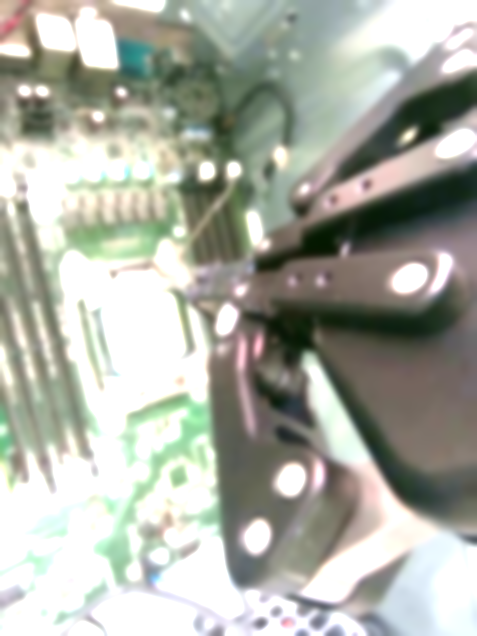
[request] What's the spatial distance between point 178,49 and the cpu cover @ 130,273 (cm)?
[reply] approx. 13.0cm
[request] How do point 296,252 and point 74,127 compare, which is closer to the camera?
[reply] point 296,252
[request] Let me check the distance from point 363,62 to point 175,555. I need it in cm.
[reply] approx. 28.8cm
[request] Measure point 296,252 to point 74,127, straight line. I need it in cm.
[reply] approx. 17.2cm
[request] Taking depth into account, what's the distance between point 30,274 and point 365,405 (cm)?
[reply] approx. 18.9cm
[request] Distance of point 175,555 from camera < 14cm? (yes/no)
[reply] no
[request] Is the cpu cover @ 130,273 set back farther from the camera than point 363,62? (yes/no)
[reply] yes
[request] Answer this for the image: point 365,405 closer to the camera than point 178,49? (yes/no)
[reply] yes
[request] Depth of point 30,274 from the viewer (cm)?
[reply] approx. 20.1cm
